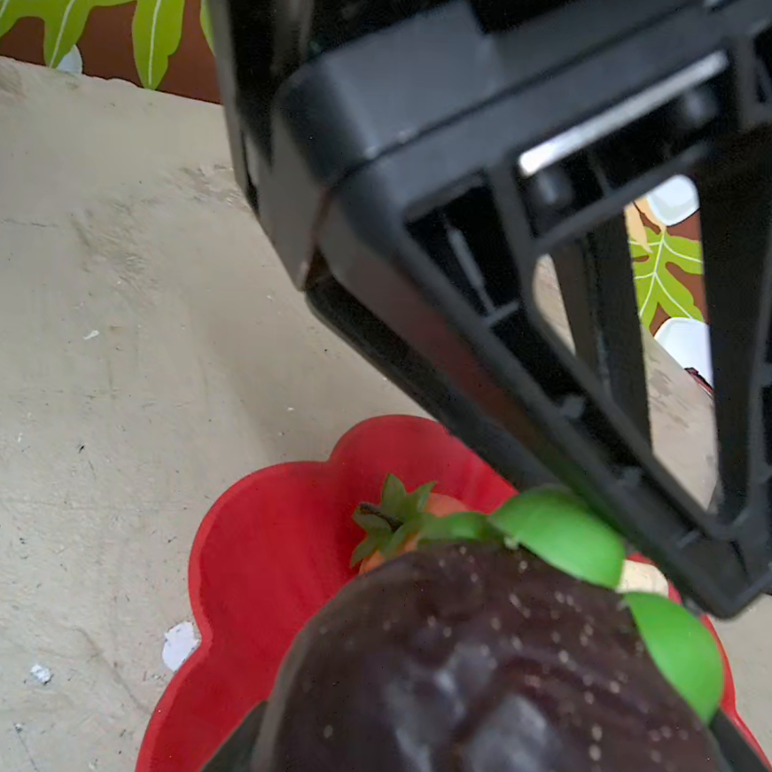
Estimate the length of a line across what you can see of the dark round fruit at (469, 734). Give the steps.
Real size: about 5.2 cm
Edge pixels: (260, 734), (706, 734)
Size in pixels = 706 - 260 = 446 px
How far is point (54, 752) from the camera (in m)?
0.189
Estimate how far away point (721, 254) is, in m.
0.086
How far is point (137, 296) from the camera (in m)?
0.343
